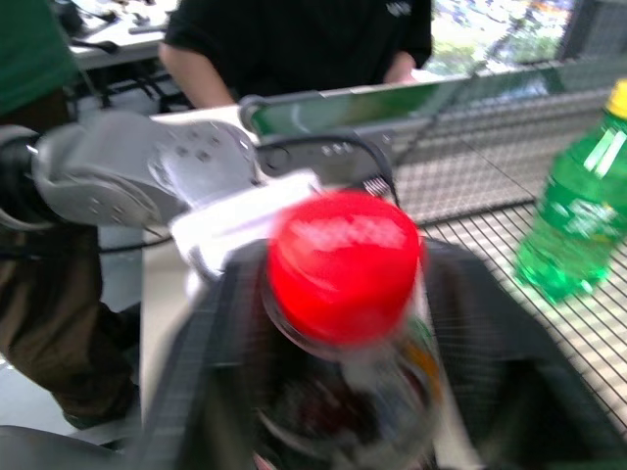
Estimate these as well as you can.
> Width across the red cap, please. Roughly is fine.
27 millimeters
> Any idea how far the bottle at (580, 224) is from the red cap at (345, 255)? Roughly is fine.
248 millimeters
